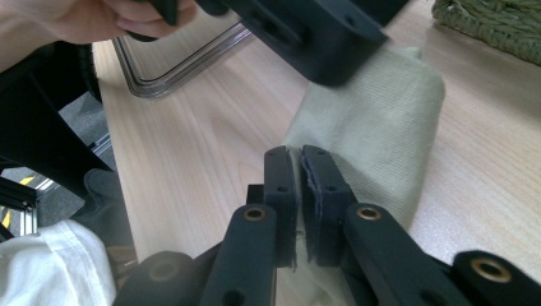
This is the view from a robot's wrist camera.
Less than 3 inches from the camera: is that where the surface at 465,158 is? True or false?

false

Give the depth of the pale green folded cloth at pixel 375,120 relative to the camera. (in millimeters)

The camera is 85 millimeters from the pale green folded cloth at pixel 375,120.

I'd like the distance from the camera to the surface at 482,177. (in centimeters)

10.5 centimeters.

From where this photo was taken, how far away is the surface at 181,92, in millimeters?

Estimated at 196 millimeters.

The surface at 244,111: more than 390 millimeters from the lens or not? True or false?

false

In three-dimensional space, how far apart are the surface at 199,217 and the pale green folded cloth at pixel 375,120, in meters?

Around 0.098 meters, point to point.

